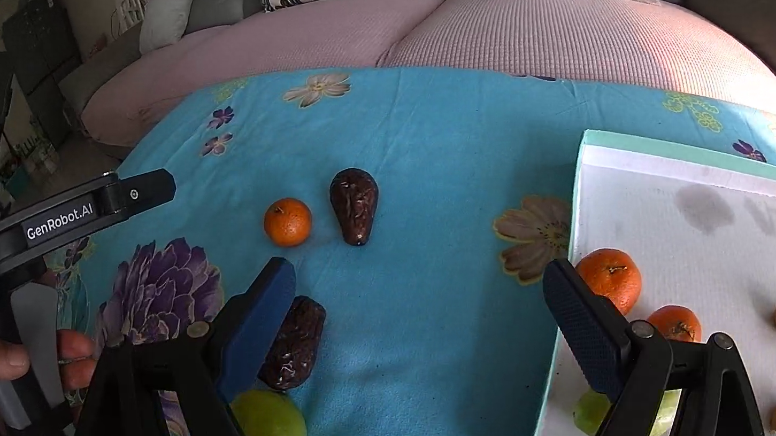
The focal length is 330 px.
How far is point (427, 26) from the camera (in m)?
0.529
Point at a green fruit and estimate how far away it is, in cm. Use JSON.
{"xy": [268, 417], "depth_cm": 10.7}
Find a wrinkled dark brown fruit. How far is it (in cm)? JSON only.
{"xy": [354, 192], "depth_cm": 21.6}
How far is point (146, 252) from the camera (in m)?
0.217
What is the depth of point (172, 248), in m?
0.220
